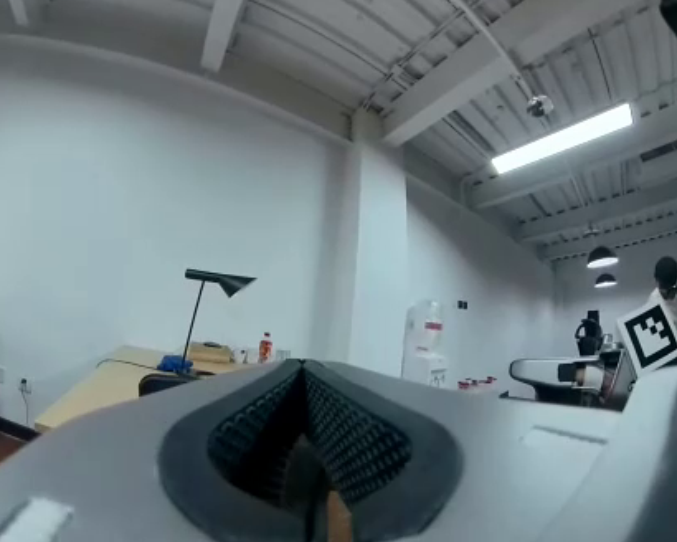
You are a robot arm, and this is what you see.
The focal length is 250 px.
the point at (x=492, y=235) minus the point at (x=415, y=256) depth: 1.21 metres
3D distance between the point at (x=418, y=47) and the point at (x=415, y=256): 1.92 metres
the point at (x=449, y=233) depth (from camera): 3.01 metres
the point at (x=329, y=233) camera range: 1.98 metres
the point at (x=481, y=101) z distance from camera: 1.90 metres
